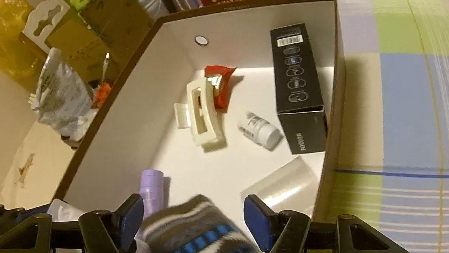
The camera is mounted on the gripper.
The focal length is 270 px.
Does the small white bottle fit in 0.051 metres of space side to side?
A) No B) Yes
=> B
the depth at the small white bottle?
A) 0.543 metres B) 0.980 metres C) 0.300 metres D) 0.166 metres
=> C
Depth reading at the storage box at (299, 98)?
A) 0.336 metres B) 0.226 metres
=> B
